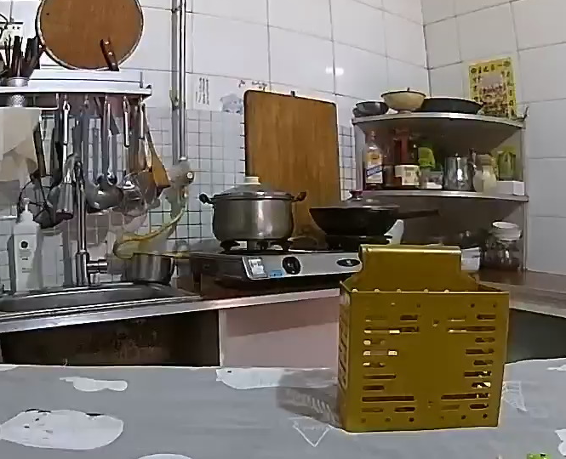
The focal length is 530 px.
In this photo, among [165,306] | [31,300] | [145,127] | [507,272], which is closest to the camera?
[165,306]

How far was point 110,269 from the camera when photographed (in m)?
1.625

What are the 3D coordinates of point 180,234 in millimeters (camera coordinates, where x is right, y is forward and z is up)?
(-355, 1809, -12)

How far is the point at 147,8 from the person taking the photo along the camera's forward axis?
5.788 feet

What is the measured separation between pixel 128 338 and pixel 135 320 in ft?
0.161

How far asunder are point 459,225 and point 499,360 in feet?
6.644

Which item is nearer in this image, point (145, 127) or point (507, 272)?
point (145, 127)

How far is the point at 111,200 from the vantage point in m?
1.586

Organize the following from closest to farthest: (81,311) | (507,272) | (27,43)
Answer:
(81,311) → (27,43) → (507,272)

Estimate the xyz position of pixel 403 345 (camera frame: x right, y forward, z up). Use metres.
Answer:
(0.108, 0.449, -0.100)

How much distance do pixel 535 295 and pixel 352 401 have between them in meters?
1.280

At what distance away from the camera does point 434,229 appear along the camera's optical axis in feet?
7.957

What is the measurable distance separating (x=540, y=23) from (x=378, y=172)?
1041 millimetres

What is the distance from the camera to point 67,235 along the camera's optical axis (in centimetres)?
157.0

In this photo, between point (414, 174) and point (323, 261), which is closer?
point (323, 261)

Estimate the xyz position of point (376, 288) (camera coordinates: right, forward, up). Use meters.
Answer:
(0.094, 0.523, -0.058)

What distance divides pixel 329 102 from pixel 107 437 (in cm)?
197.3

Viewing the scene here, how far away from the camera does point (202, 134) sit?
1.875m

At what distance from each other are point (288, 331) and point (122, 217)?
675 millimetres

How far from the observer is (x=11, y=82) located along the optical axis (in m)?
1.421

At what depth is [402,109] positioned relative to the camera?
213.4 centimetres

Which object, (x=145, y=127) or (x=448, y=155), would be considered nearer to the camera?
(x=145, y=127)

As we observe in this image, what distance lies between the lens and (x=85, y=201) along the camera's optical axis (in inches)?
60.77
